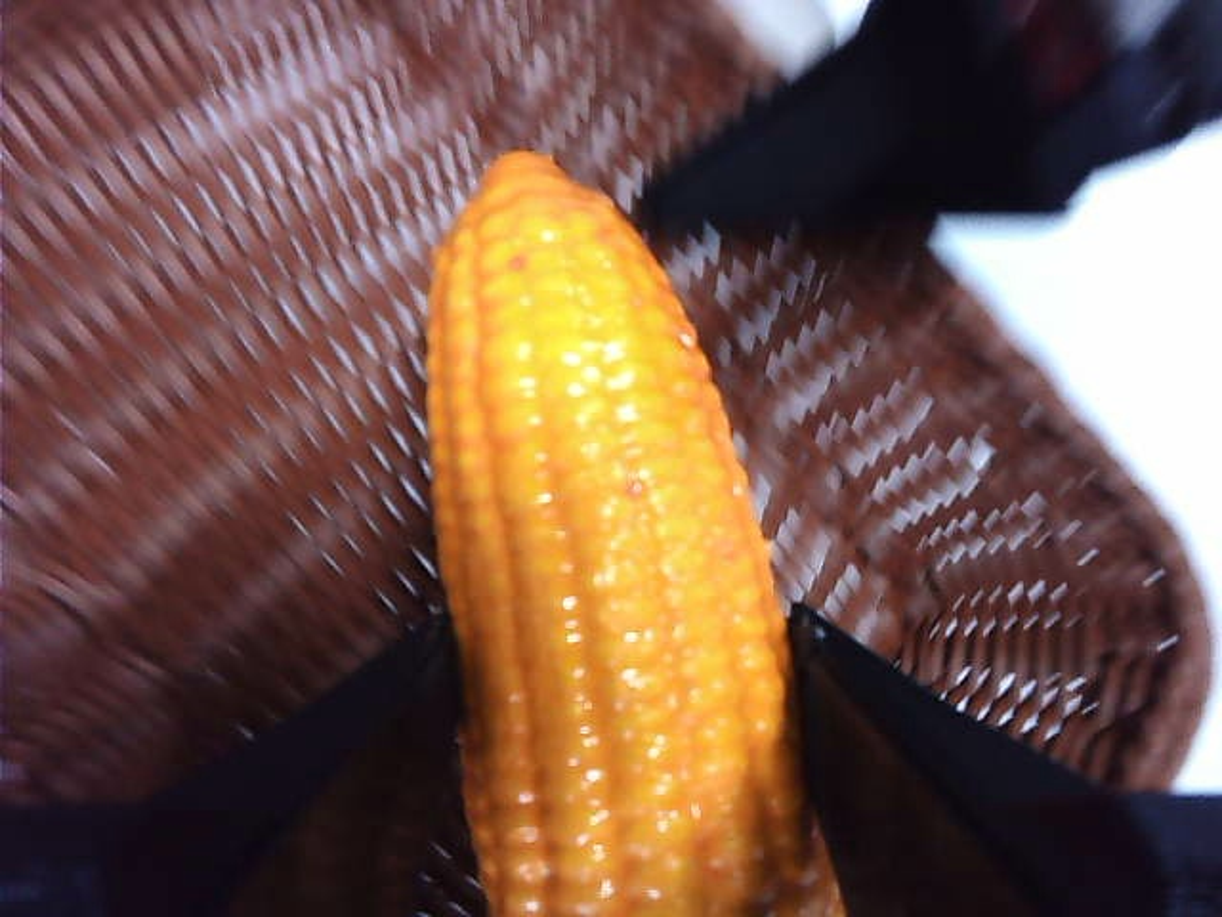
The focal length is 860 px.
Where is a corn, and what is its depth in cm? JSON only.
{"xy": [602, 554], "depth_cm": 14.1}
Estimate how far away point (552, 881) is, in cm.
13.4
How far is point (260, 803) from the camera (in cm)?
9.9
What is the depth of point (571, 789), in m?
0.14
